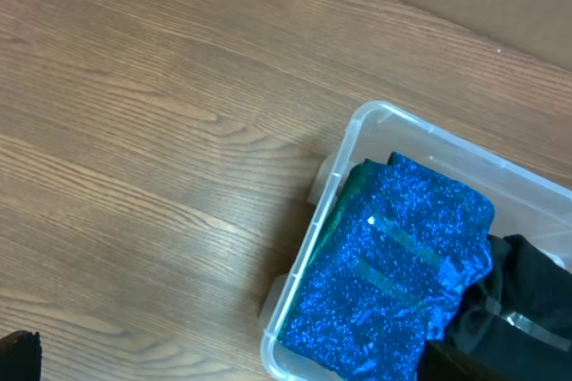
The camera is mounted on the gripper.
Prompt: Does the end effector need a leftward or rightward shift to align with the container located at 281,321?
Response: Right

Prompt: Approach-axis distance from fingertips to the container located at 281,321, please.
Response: Around 19.8 cm

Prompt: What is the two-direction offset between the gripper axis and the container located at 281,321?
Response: 4.7 cm right; 16.3 cm down

